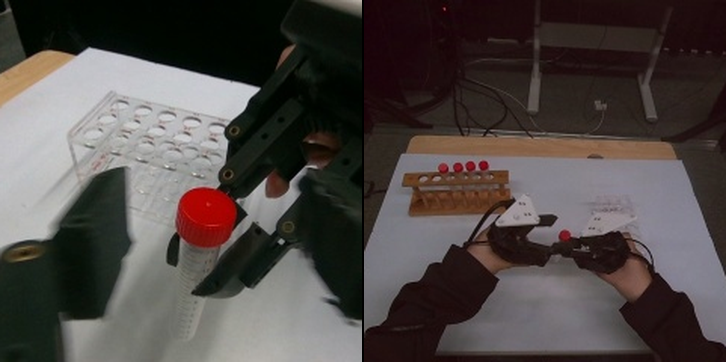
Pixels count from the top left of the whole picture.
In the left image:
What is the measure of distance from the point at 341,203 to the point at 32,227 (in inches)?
10.99

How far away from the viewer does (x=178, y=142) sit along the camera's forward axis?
0.910ft

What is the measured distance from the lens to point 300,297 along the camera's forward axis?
25.4 cm

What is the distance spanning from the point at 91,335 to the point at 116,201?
0.181 meters

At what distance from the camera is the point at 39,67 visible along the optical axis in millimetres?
543

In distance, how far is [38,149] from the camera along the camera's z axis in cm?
36.8

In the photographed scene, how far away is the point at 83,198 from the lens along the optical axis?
0.280ft

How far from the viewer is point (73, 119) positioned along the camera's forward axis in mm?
410

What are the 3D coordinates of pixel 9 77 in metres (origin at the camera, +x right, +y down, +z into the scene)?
(-0.270, -0.163, 0.516)

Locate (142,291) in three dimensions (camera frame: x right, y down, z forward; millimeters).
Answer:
(-30, 86, 254)

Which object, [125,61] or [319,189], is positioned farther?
[125,61]

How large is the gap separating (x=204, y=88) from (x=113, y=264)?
41.9 centimetres

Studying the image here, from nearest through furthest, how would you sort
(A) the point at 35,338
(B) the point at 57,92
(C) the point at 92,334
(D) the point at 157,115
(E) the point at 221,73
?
(A) the point at 35,338, (C) the point at 92,334, (D) the point at 157,115, (B) the point at 57,92, (E) the point at 221,73

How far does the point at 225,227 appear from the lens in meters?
0.115

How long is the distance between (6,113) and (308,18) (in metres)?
0.404

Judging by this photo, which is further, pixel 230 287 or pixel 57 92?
pixel 57 92

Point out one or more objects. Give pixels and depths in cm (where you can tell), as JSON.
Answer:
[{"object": "tube", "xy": [197, 278], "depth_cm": 13.7}, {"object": "clear plastic rack", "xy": [151, 142]}]

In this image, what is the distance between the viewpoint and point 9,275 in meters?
0.063
